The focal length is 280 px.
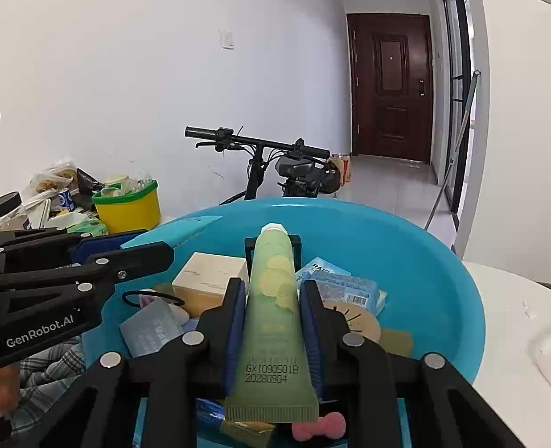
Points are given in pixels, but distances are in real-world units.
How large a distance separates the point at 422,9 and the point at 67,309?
4286mm

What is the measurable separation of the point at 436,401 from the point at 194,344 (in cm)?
7.0

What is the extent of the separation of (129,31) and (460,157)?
7.945 feet

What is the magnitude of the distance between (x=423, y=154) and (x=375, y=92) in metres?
1.11

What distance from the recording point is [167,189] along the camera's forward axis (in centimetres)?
101.7

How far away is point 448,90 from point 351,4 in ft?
6.33

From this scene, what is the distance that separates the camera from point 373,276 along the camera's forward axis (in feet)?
1.01

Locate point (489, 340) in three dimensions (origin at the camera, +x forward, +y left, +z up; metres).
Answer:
(0.226, -0.251, -0.137)

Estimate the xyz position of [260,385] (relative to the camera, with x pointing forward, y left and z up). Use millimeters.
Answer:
(79, 5, -53)

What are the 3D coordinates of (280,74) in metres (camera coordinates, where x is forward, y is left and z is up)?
(1.652, -0.040, 1.002)

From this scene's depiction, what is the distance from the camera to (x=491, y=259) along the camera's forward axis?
1.18m

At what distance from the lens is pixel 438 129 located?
2860 mm

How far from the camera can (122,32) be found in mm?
647

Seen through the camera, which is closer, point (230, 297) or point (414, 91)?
point (230, 297)

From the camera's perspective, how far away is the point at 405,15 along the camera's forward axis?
260.6 centimetres

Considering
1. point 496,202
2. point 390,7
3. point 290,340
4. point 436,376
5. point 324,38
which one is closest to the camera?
point 436,376

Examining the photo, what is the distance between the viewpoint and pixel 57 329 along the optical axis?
7.4 centimetres

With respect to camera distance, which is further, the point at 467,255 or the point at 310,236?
the point at 467,255

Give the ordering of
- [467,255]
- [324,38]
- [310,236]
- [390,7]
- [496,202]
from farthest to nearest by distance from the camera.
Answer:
[390,7] → [324,38] → [467,255] → [496,202] → [310,236]

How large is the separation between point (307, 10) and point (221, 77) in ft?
4.81

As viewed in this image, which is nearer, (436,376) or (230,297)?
(436,376)

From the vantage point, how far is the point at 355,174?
3.29m

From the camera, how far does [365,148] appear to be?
3.79 metres
